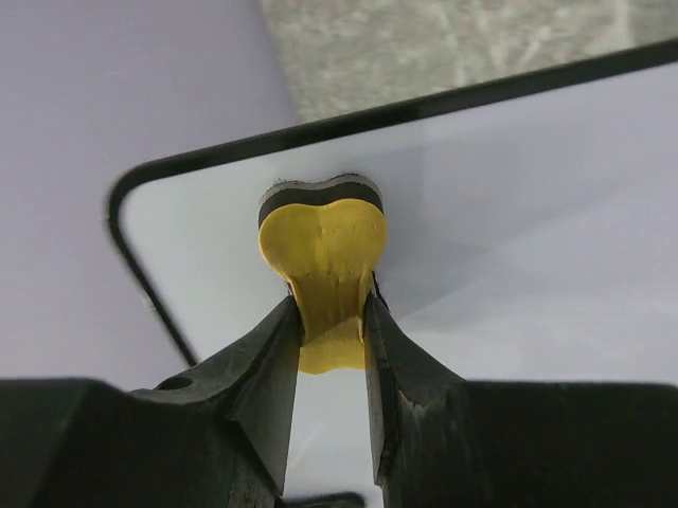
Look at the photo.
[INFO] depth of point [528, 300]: 17.1 centimetres
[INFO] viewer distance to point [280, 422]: 10.1 centimetres
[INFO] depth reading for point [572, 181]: 14.0 centimetres
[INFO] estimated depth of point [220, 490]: 6.5 centimetres
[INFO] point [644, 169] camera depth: 13.3 centimetres
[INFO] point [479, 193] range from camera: 14.8 centimetres
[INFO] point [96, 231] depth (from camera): 57.2 centimetres
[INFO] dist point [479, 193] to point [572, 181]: 3.1 centimetres
